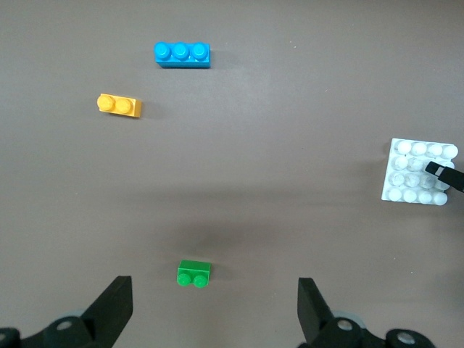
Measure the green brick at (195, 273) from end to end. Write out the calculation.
Physical span ≈ 6.2 cm
Endpoints: (178, 272), (209, 275)
Apparent span = √((209 - 178)² + (275 - 272)²) = 31 px
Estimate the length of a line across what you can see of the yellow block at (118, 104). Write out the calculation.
Physical span ≈ 3.1 cm
Endpoints: (117, 114), (120, 96)
Apparent span = √((120 - 117)² + (114 - 96)²) = 18 px
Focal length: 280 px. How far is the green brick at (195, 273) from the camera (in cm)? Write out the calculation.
Distance from the camera = focal length × physical span / apparent span = 280 × 6.2 / 31 = 56.0 cm
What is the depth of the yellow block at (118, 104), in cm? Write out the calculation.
Distance from the camera = focal length × physical span / apparent span = 280 × 3.1 / 18 = 48.2 cm
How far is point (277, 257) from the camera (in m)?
0.591
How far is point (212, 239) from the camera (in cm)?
58.2
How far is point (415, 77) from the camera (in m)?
0.537
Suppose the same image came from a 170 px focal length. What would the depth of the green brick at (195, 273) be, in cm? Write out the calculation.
Distance from the camera = focal length × physical span / apparent span = 170 × 6.2 / 31 = 34.0 cm
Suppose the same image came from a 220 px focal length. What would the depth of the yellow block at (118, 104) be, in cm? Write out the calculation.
Distance from the camera = focal length × physical span / apparent span = 220 × 3.1 / 18 = 37.9 cm
